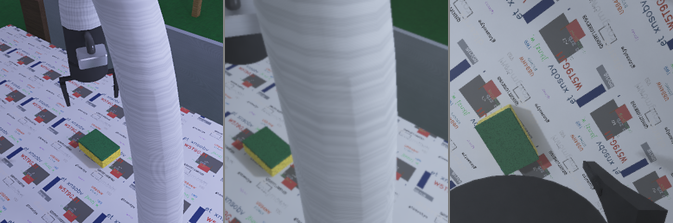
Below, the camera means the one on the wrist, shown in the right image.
> depth from camera for the sponge at (507, 140)
337 millimetres
> Estimate depth: pixel (533, 173).
396 millimetres
> I need the actual distance from pixel (529, 120) to pixel (646, 11), not the on-screen one.
234 millimetres
